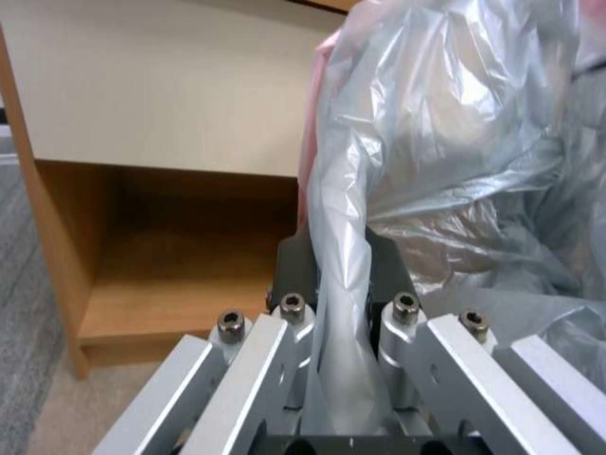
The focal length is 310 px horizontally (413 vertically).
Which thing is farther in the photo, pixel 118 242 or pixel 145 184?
pixel 145 184

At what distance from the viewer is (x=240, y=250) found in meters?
0.598

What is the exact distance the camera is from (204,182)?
0.673 meters

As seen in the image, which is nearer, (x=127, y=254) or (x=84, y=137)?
(x=84, y=137)

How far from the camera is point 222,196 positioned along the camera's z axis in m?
0.697

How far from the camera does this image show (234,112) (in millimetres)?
331

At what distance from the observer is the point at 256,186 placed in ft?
2.343

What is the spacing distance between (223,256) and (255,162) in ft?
0.824

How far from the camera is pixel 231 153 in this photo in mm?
351

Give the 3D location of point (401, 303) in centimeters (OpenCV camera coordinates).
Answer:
(3.0, 1.7, 9.3)

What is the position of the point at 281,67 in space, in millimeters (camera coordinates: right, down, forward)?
(-22, -123, 320)

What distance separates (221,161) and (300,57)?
0.123 metres

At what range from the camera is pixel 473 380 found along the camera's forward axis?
6.6 centimetres

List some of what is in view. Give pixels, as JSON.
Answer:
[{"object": "bag", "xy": [344, 266]}]

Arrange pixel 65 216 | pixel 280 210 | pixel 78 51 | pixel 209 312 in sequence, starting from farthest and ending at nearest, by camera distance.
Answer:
1. pixel 280 210
2. pixel 209 312
3. pixel 65 216
4. pixel 78 51

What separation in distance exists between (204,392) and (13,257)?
69.7cm

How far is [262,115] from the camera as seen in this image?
1.114ft

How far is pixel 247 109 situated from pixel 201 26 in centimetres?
7.4
